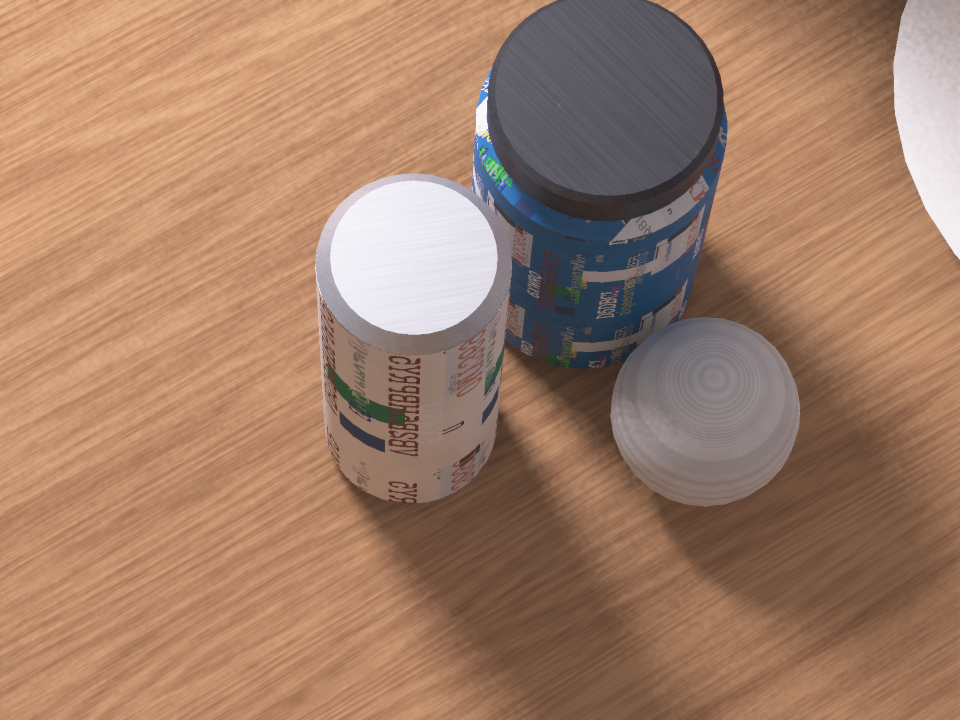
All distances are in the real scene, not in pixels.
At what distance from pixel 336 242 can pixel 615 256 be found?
0.089 meters

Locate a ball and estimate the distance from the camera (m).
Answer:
(705, 411), 0.899 m

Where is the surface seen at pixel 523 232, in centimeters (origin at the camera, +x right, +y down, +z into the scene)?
(1.2, -3.6, 87.6)

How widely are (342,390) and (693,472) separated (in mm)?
110

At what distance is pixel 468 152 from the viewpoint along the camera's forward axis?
987 mm

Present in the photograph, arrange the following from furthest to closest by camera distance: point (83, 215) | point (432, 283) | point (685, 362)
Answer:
point (83, 215), point (685, 362), point (432, 283)

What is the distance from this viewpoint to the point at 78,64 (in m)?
0.995

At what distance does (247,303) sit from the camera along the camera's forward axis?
96.6cm

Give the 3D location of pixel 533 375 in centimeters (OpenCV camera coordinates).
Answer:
(1.7, 0.5, 96.0)

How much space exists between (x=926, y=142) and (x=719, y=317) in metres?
0.087

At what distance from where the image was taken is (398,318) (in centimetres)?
82.2

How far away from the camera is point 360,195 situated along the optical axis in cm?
83.5

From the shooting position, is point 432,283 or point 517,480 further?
point 517,480

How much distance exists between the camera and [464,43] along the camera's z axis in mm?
1001

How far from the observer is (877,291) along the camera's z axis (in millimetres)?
974

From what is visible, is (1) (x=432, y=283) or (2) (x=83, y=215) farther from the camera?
(2) (x=83, y=215)

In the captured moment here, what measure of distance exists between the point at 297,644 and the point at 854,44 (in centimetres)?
27.0

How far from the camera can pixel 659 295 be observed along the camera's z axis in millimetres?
917
